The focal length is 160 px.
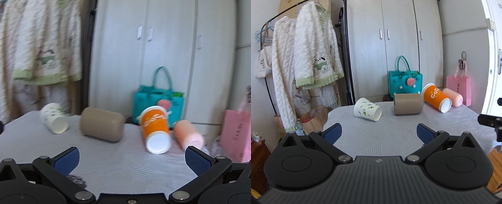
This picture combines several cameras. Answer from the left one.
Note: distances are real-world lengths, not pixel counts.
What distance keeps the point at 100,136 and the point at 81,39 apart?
37.84 inches

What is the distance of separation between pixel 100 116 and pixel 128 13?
0.897 m

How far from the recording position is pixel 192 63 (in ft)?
3.540

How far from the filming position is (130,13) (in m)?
1.031

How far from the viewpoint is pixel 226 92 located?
1109 mm

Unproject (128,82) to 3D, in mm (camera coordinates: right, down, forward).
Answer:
(18, -138, 1145)

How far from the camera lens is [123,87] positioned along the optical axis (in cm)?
115.6

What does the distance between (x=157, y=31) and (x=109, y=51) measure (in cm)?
35.6

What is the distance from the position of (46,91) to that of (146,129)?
0.982m

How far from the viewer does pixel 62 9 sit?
2.806ft

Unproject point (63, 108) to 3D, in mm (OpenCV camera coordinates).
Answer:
(-481, 45, 1219)

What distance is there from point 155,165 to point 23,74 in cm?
73.2

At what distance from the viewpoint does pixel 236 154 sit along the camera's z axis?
0.774 m

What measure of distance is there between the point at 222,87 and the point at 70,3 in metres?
1.248

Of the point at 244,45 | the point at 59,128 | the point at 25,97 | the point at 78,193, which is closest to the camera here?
the point at 78,193

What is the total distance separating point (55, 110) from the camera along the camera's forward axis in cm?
44.7

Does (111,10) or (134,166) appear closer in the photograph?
(134,166)

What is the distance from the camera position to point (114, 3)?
3.336 ft

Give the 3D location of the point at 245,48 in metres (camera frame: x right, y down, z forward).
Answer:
(0.859, -0.399, 0.909)

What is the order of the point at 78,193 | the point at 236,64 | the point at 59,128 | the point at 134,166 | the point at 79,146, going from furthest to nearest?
the point at 236,64
the point at 59,128
the point at 79,146
the point at 134,166
the point at 78,193

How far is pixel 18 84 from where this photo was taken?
1263mm

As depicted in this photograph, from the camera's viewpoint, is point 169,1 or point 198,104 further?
point 198,104

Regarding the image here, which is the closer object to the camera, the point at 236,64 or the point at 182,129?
the point at 182,129
